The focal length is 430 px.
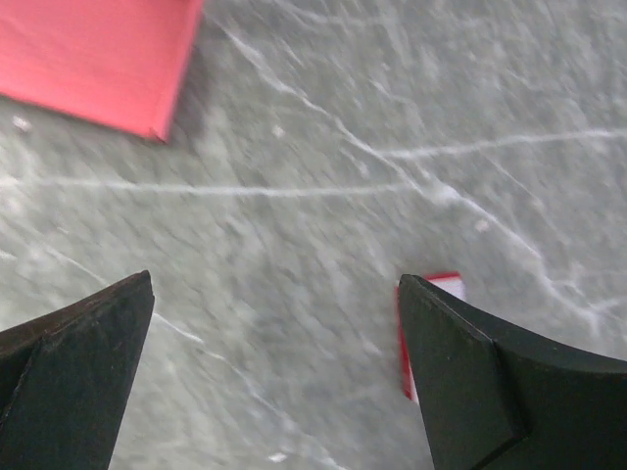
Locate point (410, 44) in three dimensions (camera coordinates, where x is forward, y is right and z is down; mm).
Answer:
(255, 58, -114)

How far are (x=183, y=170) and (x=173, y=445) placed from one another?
152 mm

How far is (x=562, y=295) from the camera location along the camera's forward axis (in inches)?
11.48

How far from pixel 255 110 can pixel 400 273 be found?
0.422 feet

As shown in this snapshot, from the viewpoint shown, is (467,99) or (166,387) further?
(467,99)

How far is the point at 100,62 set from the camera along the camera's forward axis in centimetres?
21.1

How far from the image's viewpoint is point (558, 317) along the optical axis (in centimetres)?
29.2

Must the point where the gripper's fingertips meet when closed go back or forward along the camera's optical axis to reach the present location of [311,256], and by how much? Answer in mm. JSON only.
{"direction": "forward", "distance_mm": 98}

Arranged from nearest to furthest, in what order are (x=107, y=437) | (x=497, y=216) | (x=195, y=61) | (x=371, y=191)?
(x=107, y=437) → (x=195, y=61) → (x=371, y=191) → (x=497, y=216)

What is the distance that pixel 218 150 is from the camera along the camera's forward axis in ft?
0.76

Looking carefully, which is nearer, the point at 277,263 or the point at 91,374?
the point at 91,374

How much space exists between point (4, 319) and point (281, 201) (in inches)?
6.17

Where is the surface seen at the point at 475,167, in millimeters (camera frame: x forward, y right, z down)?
(270, 101, -42)

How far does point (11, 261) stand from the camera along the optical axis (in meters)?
0.21

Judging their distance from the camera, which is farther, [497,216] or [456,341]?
[497,216]

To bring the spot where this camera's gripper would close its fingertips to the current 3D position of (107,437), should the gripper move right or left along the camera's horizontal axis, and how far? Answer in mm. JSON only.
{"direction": "left", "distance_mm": 42}

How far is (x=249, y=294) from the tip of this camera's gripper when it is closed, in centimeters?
9.4

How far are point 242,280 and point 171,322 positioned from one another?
4.5 centimetres

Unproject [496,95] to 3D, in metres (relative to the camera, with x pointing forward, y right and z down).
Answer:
(0.271, 0.114, -0.088)

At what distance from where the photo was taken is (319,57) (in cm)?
24.2

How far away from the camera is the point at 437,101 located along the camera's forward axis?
0.26 m

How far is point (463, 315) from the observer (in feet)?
0.34

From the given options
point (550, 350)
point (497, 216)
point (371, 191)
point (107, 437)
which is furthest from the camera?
point (497, 216)

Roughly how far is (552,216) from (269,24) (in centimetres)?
21.5

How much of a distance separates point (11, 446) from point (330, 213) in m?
0.19

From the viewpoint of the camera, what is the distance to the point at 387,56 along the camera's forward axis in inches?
9.91

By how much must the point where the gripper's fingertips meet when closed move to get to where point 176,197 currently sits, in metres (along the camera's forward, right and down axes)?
(0.077, -0.061, -0.038)
